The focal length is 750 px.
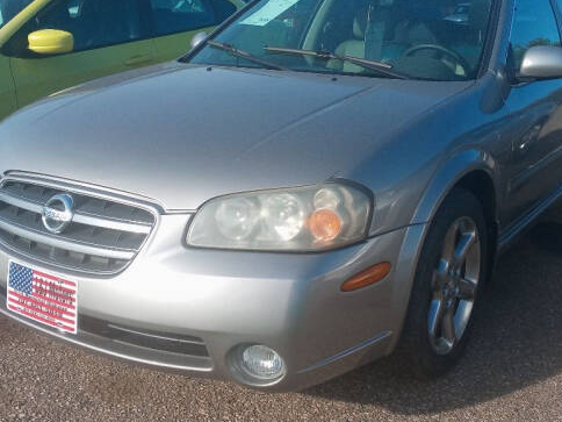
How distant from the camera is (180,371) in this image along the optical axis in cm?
234

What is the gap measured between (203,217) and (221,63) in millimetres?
1568

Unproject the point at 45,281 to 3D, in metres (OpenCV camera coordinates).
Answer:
(-0.75, 0.22, 2.43)

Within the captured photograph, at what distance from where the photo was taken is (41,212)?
2470mm

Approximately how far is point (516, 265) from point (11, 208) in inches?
106

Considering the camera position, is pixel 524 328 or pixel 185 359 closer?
pixel 185 359

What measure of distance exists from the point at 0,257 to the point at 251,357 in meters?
0.93

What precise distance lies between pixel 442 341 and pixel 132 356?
116cm

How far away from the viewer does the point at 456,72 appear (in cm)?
316

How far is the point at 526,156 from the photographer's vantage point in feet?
11.0

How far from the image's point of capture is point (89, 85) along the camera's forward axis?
11.1 ft

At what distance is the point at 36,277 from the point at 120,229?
361mm

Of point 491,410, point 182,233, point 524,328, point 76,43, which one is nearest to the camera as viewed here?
point 182,233

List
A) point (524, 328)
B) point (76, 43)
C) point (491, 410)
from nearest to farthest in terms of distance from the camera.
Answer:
point (491, 410) < point (524, 328) < point (76, 43)

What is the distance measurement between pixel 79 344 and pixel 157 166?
623 mm

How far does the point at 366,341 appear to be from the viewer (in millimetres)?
2371

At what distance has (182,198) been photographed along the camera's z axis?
228cm

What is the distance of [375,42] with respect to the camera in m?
3.45

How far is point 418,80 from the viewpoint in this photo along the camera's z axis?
3094 millimetres

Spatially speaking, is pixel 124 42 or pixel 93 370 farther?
pixel 124 42

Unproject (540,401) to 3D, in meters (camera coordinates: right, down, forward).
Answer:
(0.95, 0.69, 2.76)

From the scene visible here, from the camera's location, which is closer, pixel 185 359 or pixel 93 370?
pixel 185 359

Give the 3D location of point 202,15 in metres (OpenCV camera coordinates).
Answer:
(-0.60, -1.49, 5.69)
